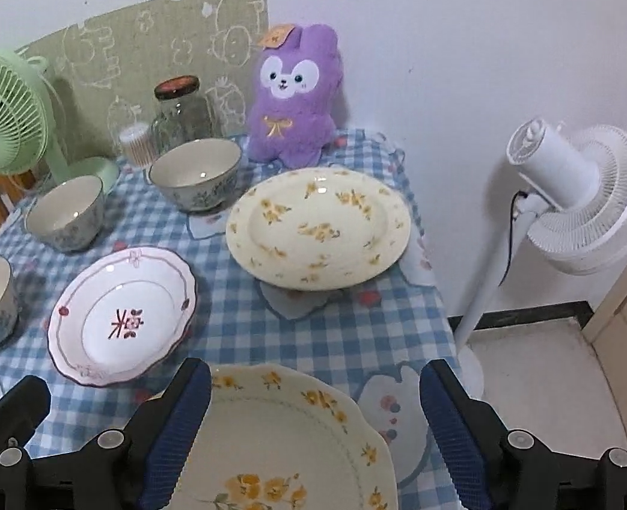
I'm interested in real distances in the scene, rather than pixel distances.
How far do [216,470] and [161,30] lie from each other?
0.607 metres

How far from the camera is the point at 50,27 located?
0.432 m

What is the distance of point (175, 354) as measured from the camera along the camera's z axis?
0.332 metres

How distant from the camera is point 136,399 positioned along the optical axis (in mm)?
297

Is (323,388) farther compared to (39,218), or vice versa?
(39,218)

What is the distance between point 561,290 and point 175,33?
4.173 ft

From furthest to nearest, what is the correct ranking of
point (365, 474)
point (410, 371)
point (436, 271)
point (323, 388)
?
point (436, 271)
point (410, 371)
point (323, 388)
point (365, 474)

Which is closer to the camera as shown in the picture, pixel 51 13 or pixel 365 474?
pixel 365 474

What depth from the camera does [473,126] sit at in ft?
2.084

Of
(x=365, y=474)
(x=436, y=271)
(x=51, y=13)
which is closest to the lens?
(x=365, y=474)

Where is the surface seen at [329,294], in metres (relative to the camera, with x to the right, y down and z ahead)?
(0.016, 0.041, 0.378)

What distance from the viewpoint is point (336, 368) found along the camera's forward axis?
317mm

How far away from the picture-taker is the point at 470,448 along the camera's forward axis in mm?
73

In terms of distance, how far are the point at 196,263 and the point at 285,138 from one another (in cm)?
22.3

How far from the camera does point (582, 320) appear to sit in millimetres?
1108

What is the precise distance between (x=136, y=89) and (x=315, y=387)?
0.575 m

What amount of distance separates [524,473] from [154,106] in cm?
69.0

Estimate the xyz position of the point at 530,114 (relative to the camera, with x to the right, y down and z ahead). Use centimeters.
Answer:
(43.0, -28.4, 60.9)

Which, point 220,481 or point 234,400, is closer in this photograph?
point 220,481

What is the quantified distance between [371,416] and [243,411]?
0.345 feet

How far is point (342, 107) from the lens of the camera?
611mm

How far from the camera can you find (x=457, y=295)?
1010mm

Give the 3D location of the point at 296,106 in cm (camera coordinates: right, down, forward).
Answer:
(-2.4, -20.8, 49.2)
